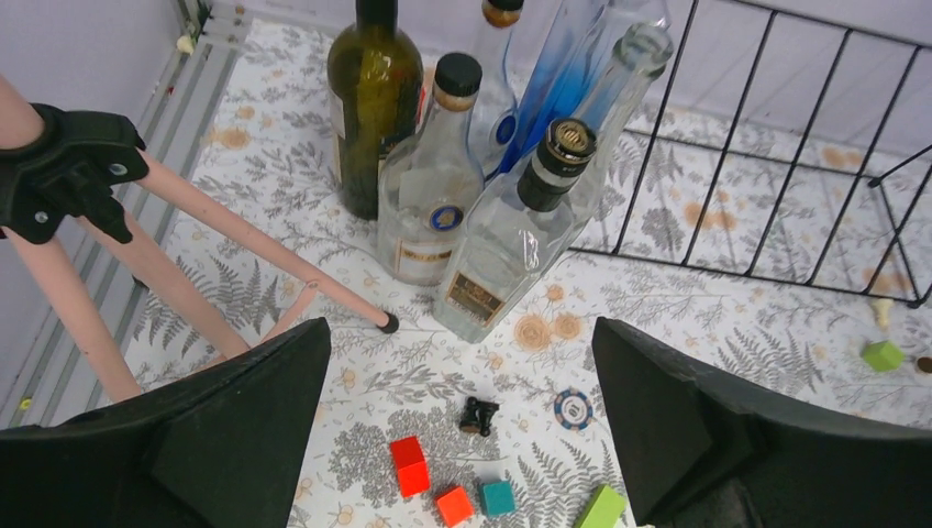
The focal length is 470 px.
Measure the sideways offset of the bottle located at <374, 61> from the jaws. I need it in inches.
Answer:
2.6 inches to the left.
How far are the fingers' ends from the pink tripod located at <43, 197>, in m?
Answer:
0.169 metres.
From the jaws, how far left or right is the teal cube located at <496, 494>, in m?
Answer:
0.026 metres to the right.
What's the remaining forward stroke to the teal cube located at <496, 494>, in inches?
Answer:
1.2 inches.
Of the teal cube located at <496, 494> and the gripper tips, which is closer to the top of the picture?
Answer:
The gripper tips.
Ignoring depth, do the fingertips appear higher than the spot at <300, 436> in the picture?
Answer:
Yes.
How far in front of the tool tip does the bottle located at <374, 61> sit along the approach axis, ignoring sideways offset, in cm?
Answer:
24.9 centimetres.
